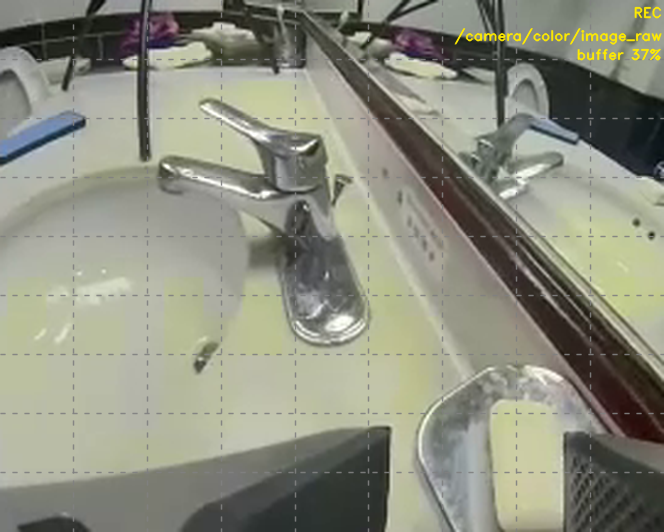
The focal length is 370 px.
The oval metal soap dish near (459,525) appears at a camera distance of 5 in.
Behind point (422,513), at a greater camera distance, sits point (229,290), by 6 in.
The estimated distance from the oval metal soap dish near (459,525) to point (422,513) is 3 in.
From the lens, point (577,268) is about 6 in away.
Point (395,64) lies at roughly 43 in from the camera.
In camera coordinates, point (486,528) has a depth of 5 in.
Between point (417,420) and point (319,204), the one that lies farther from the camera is point (319,204).
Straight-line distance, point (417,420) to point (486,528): 5 in.
